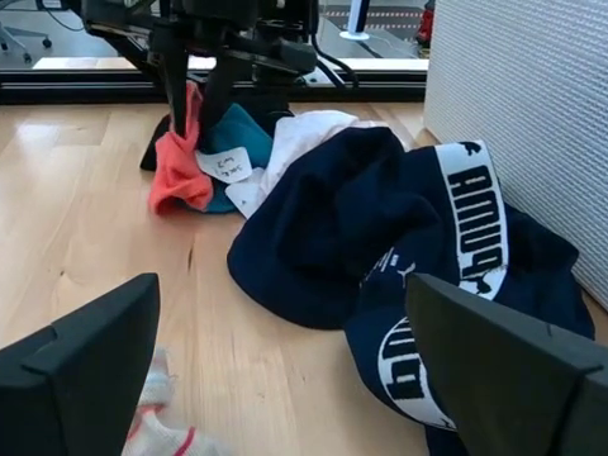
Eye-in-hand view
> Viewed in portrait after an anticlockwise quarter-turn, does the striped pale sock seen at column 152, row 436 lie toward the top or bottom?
Bottom
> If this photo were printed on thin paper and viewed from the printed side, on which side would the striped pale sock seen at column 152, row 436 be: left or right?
Left
